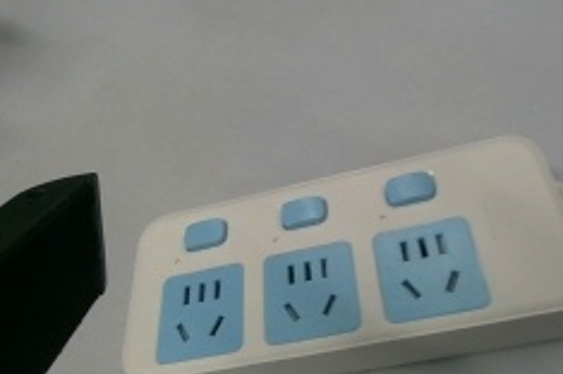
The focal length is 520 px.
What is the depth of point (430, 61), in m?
0.271
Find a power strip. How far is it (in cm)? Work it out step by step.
Position in the image: (403, 262)
Edge pixels: (335, 178), (367, 367)
Size in pixels = sqrt((367 - 335)^2 + (367 - 178)^2) = 192 px
True size ≈ 7.1 cm
Depth = focal length * true size / size in pixels = 520 * 7.1 / 192 = 19.2 cm
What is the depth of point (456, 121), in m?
0.243
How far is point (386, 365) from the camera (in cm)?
18.3
